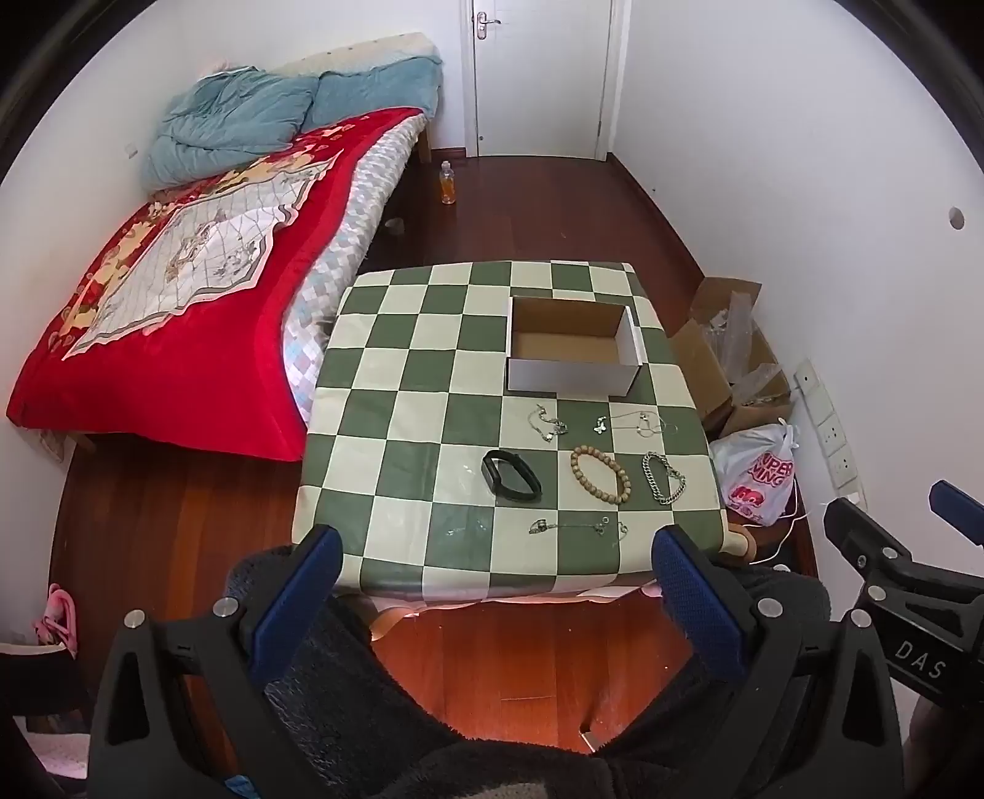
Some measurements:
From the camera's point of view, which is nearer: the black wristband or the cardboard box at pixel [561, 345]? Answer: The black wristband.
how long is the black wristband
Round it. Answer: That's around 7 centimeters.
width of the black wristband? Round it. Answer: Maybe 5 centimeters.
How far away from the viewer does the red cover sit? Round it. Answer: Looks like 56 centimeters.
